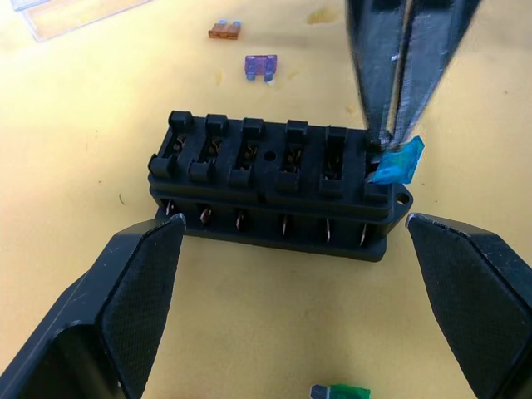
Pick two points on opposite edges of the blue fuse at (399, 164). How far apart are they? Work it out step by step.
True span ≈ 1.7 cm
Edges: (387, 184), (418, 135)
Span in pixels = sqrt((418 - 387)^2 + (184 - 135)^2) = 58 px
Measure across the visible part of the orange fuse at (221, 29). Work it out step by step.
True span ≈ 2.0 cm
Edges: (211, 28), (240, 31)
Span in pixels = sqrt((240 - 211)^2 + (31 - 28)^2) = 29 px
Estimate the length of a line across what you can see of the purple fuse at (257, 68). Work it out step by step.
True span ≈ 1.9 cm
Edges: (244, 68), (277, 68)
Span in pixels = 277 - 244 = 33 px
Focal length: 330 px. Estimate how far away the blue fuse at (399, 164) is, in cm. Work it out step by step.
Depth = focal length * true span / span in pixels = 330 * 1.7 / 58 = 9.7 cm
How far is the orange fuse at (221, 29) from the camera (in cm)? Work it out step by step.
Depth = focal length * true span / span in pixels = 330 * 2.0 / 29 = 22.8 cm
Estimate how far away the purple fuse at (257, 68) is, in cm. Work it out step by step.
Depth = focal length * true span / span in pixels = 330 * 1.9 / 33 = 19.0 cm
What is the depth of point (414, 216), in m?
0.101
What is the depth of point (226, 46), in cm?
21.3
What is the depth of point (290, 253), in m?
0.139
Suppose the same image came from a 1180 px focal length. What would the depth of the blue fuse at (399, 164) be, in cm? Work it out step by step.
Depth = focal length * true span / span in pixels = 1180 * 1.7 / 58 = 34.6 cm
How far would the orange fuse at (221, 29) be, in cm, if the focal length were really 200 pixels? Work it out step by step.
Depth = focal length * true span / span in pixels = 200 * 2.0 / 29 = 13.8 cm
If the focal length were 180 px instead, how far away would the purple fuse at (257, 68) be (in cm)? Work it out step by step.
Depth = focal length * true span / span in pixels = 180 * 1.9 / 33 = 10.4 cm
